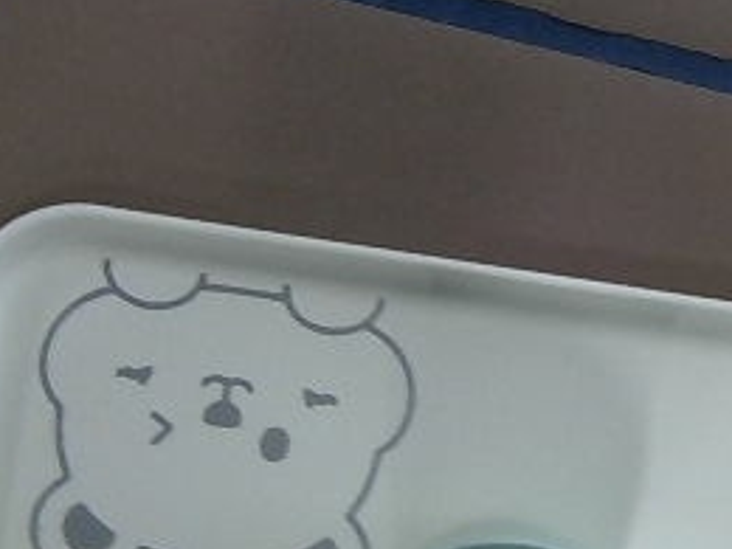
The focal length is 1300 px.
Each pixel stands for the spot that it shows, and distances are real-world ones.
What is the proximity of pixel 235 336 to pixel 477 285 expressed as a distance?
6.8 cm

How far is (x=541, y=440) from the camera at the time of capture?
36.3 centimetres

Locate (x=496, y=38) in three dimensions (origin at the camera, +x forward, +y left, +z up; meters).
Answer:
(0.367, -0.037, 0.067)

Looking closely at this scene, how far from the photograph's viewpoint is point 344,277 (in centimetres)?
36.8

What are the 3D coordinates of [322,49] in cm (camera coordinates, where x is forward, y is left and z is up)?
(37.2, 1.2, 6.4)

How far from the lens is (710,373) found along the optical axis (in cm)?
35.8

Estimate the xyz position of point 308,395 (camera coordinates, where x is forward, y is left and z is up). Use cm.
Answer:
(37.0, 1.6, -3.4)

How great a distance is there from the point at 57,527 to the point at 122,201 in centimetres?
9.1

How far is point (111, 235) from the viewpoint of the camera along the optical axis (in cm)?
37.2

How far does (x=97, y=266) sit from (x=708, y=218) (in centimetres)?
17.1

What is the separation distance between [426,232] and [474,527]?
0.08 m

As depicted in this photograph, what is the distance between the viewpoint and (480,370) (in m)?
0.36

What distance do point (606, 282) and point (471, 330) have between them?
0.133 feet

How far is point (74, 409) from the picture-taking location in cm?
37.5

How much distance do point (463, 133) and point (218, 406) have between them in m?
0.10

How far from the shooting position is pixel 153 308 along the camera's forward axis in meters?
0.37

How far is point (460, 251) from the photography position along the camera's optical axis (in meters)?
0.37

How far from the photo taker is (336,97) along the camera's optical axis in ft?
1.22
